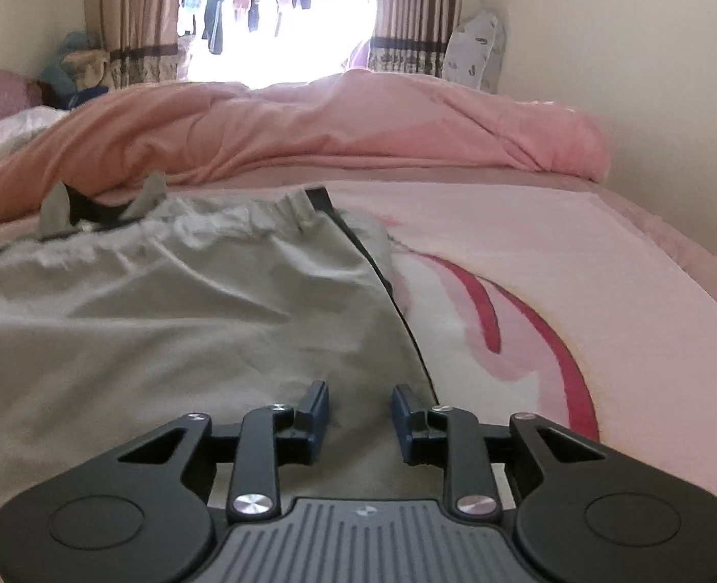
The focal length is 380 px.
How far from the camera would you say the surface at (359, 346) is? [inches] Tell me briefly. The camera is separated from the surface at (359, 346) by 6.7 inches.
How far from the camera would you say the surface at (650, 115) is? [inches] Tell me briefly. The camera is separated from the surface at (650, 115) by 34.2 inches.
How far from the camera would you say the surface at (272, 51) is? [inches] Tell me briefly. The camera is separated from the surface at (272, 51) by 96.9 inches.
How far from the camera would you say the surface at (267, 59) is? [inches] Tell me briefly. The camera is separated from the surface at (267, 59) by 97.7 inches.
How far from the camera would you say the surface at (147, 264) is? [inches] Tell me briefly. The camera is separated from the surface at (147, 264) by 8.7 inches.
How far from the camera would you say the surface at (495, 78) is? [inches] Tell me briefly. The camera is separated from the surface at (495, 78) by 69.8 inches.
